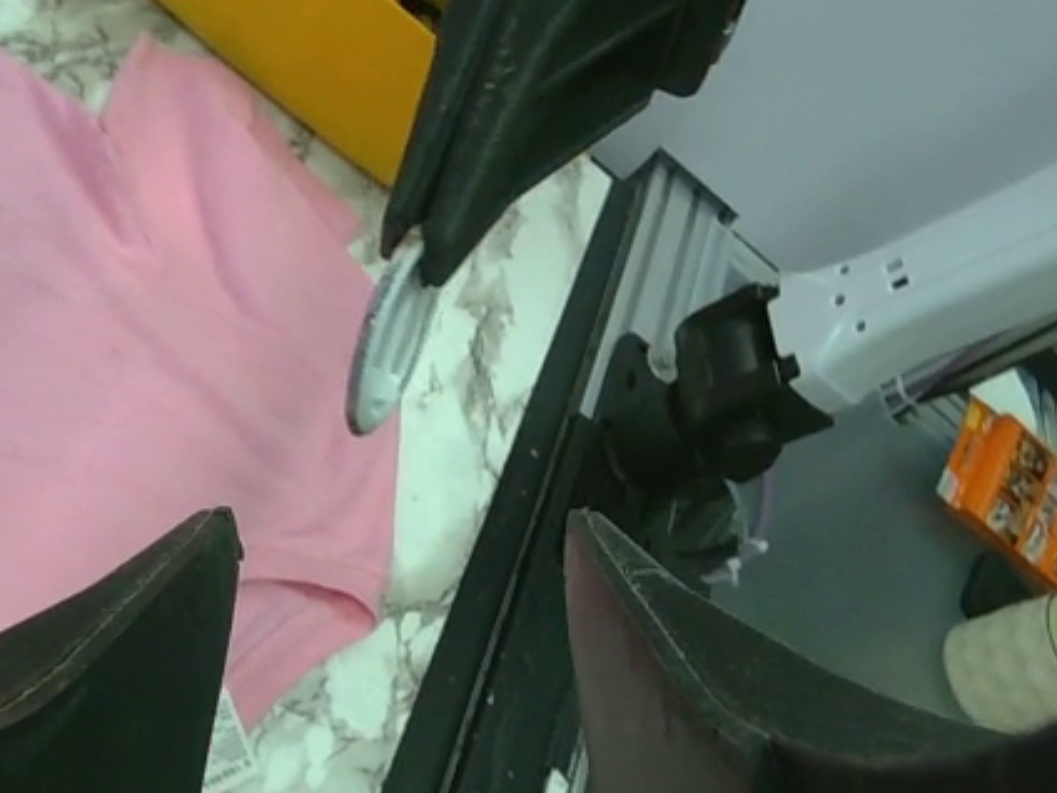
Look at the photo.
Could you figure out which of the small pale round disc and the label near [228, 766] is farther away? label
How far does the small pale round disc extend at its longest in cm? 3.8
Estimate how far the small pale round disc near [400, 312] lies from the label near [228, 766] in the physical scene. I need it in cm. 28.6
